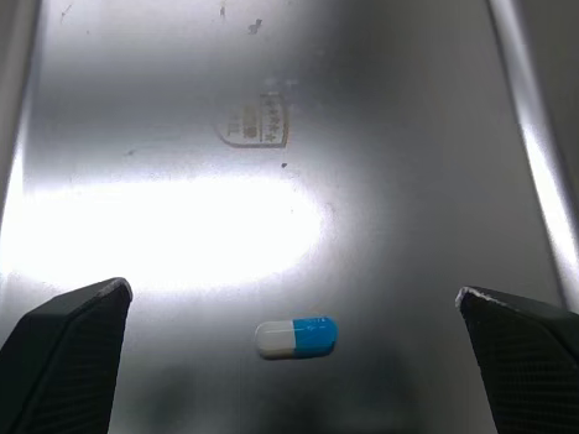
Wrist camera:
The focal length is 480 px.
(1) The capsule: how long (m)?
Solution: My estimate is 0.021 meters.
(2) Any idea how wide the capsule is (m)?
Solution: It measures about 0.011 meters.
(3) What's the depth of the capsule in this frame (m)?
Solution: Roughly 0.124 meters from the viewpoint.
